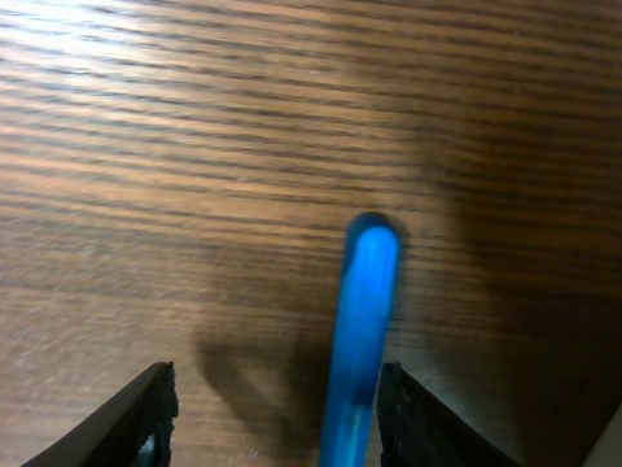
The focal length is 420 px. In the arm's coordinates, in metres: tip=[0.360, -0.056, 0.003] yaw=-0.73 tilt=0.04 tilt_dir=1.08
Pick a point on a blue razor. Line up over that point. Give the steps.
Blue razor: at (367, 311)
Spot straight below the gripper: (277, 340)
Offset right in the image ≈ 0.019 m
Offset up in the image ≈ 0.016 m
Image right, in the arm's axes = (cos(yaw), sin(yaw)) = (cos(-0.73), sin(-0.73)) = (0.745, -0.667)
Image up, in the arm's axes = (-sin(yaw), cos(yaw)) = (0.667, 0.745)
Move = offset right × image right + offset up × image up = 0.019 × (0.745, -0.667) + 0.016 × (0.667, 0.745) = (0.025, -0.001) m
Goal = tip + move = (0.360, -0.056) + (0.025, -0.001) = (0.385, -0.057) m
Distance to move = √(0.025² + (-0.001)²) = 0.025 m
Lined up already (within 0.02 m)? 0.025 ≥ 0.02, so no
